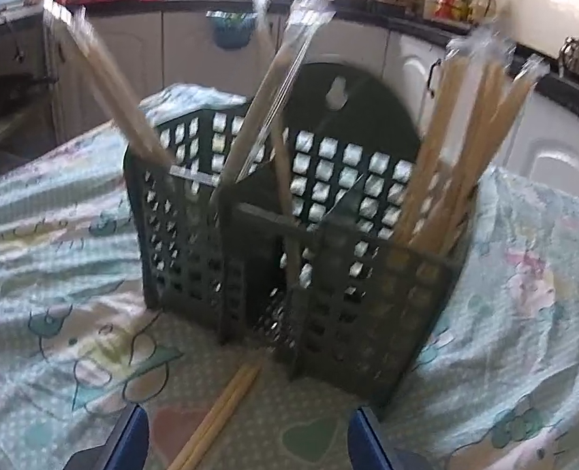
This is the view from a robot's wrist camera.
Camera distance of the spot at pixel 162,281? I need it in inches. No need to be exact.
10
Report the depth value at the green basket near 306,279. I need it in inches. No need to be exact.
8
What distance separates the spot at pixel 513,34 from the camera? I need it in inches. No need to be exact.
57
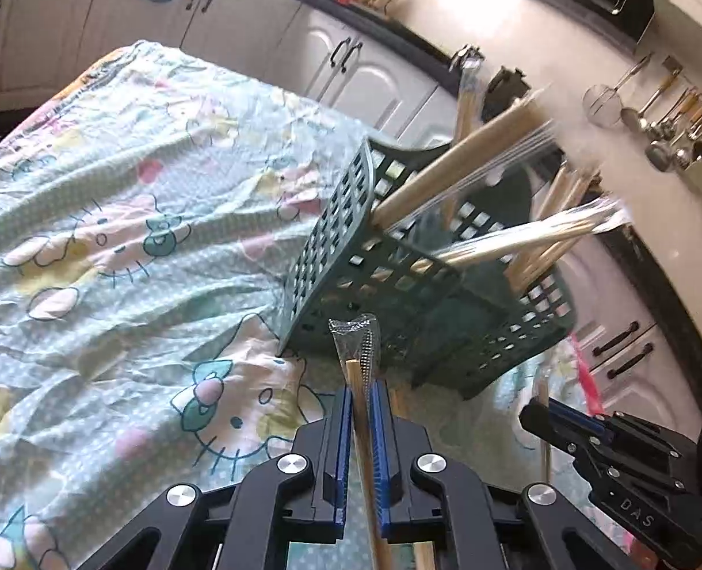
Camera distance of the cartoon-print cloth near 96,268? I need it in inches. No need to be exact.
7
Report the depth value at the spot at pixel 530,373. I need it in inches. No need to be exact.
14
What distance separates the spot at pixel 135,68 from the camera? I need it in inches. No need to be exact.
14
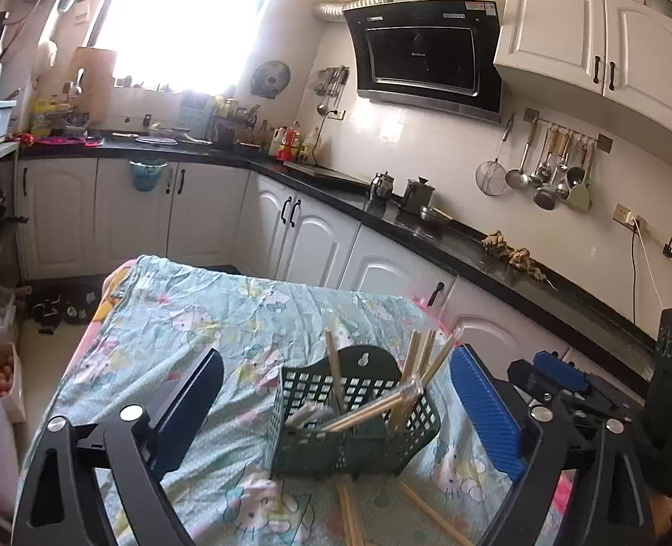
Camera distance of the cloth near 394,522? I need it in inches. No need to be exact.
10
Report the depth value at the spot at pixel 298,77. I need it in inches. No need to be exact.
75
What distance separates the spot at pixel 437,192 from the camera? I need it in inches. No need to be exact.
55
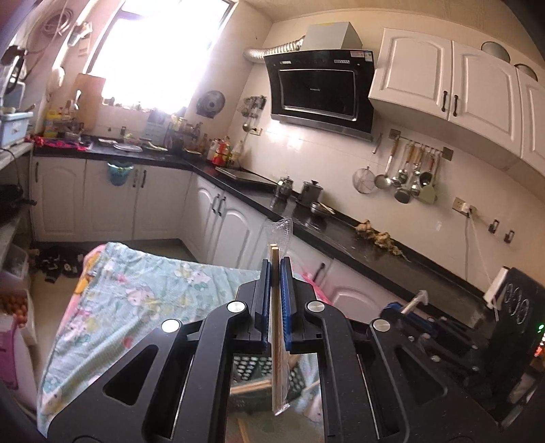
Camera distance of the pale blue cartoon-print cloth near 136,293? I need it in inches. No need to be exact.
17
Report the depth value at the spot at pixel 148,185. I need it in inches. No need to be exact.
50
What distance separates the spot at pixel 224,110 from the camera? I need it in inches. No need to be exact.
78
